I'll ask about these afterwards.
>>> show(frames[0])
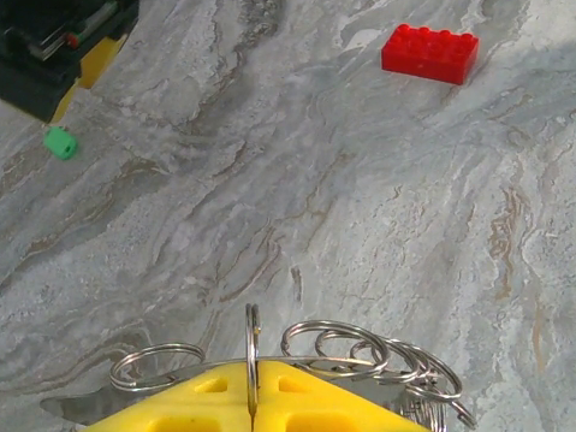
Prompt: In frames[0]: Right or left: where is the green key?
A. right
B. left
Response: B. left

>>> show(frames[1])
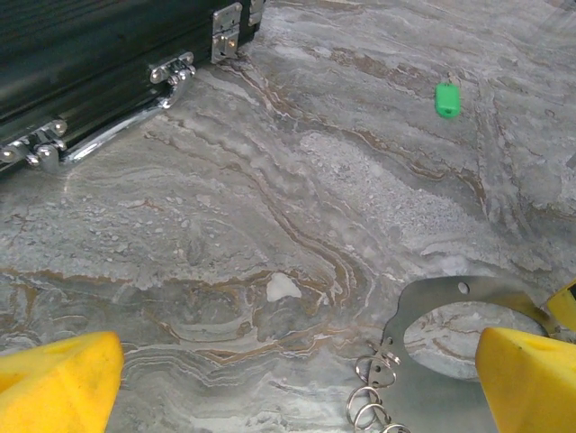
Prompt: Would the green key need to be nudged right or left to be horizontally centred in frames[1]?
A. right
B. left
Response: B. left

